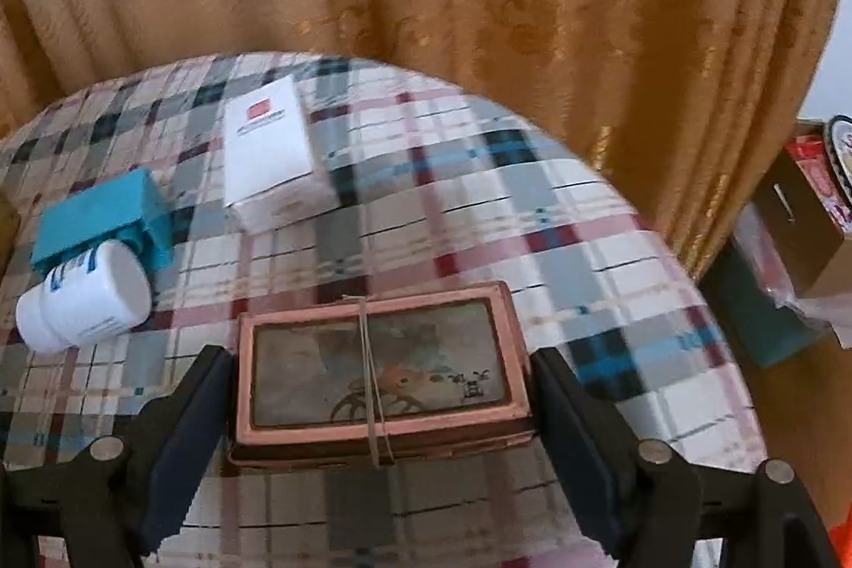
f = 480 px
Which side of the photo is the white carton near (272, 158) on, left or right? left
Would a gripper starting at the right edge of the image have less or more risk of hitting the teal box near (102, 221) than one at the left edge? less
